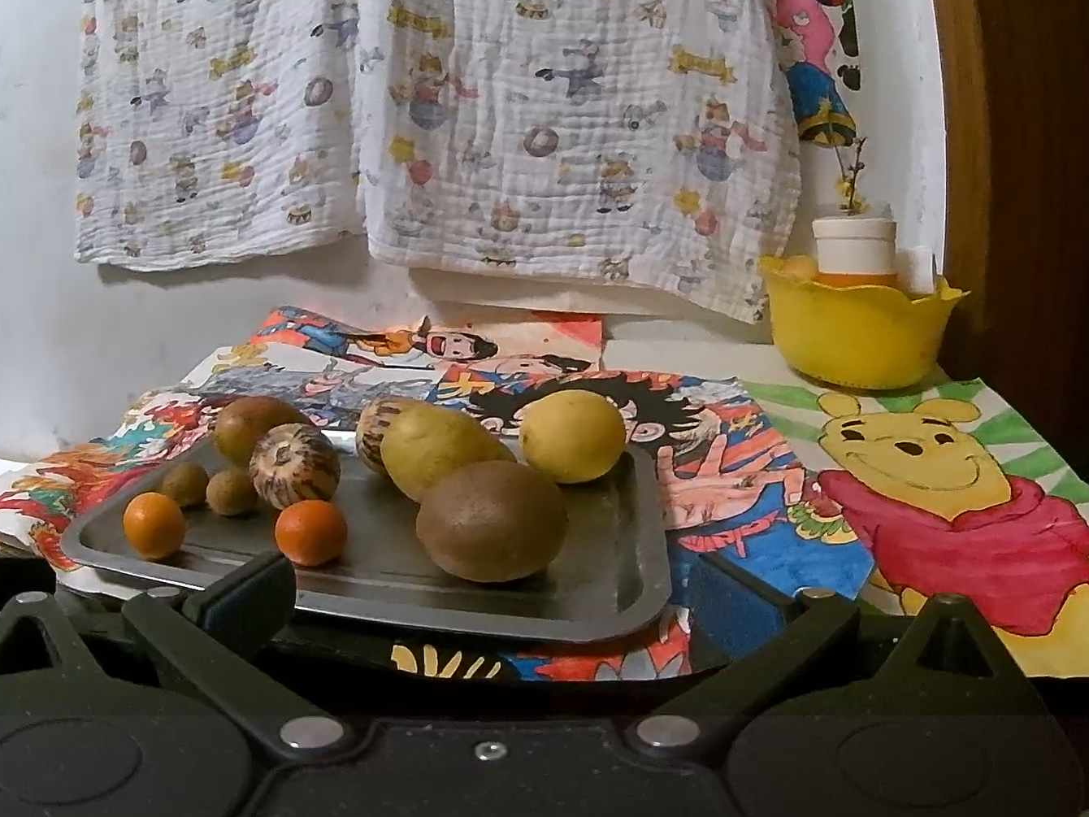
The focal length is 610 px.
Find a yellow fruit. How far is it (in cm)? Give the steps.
Pixel: (572, 432)
Endpoints: (521, 441), (624, 432)
Apparent size = √((624 − 521)² + (441 − 432)²) = 103 px
Actual size ≈ 5.9 cm
Depth = focal length × actual size / apparent size = 610 × 5.9 / 103 = 34.9 cm
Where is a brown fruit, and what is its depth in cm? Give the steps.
Pixel: (491, 523)
Endpoints: (416, 521), (566, 521)
Apparent size = 566 − 416 = 150 px
Actual size ≈ 6.5 cm
Depth = focal length × actual size / apparent size = 610 × 6.5 / 150 = 26.4 cm
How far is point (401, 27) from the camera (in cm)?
54.8
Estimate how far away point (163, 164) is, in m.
0.696
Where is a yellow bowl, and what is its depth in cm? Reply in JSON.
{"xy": [843, 336], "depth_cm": 45.0}
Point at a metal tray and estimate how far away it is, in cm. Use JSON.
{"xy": [608, 582], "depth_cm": 25.5}
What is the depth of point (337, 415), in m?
0.458
